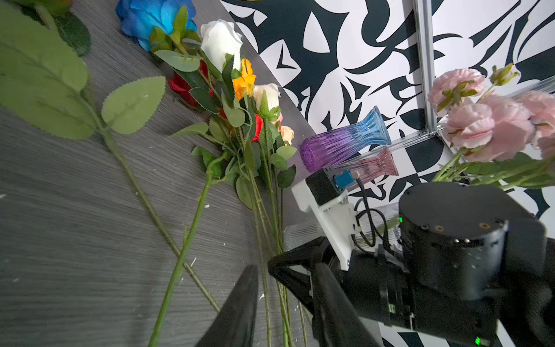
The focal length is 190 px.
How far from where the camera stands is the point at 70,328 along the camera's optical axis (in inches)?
4.66

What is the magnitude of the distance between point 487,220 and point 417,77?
28.34 inches

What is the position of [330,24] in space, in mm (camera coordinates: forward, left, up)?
(532, -126, 364)

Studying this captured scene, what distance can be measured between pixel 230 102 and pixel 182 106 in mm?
74

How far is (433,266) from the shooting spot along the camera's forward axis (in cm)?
12.8

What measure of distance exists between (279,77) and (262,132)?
379 mm

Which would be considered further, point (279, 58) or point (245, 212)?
point (279, 58)

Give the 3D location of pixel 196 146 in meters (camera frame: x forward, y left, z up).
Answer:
(0.237, 0.107, 0.022)

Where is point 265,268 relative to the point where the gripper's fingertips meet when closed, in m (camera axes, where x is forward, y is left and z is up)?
(0.182, 0.027, -0.086)

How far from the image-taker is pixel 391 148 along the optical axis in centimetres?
91.3

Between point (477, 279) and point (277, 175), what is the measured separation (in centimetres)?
27.7

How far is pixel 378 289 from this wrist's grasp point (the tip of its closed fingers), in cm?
12.4

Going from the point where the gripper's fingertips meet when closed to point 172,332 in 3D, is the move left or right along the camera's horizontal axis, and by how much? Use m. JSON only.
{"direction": "left", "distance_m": 0.092}

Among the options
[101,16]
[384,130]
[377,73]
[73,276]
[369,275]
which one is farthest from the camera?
[377,73]

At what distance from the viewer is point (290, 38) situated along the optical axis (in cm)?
55.1

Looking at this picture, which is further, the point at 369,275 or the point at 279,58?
the point at 279,58

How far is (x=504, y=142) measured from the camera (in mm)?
203

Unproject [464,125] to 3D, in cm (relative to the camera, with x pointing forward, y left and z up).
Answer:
(21.4, -20.0, 4.2)

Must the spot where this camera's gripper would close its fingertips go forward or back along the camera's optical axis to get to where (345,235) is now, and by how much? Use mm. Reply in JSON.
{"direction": "forward", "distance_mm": 104}

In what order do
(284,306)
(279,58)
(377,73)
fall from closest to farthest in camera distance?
(284,306) < (279,58) < (377,73)

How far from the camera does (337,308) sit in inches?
2.57

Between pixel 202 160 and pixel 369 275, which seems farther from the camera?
pixel 202 160

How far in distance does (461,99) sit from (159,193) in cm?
47.4

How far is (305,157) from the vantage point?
0.544m

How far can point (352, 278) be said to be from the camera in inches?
7.13

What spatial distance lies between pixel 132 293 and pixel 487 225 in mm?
247

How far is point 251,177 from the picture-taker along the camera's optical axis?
10.61 inches
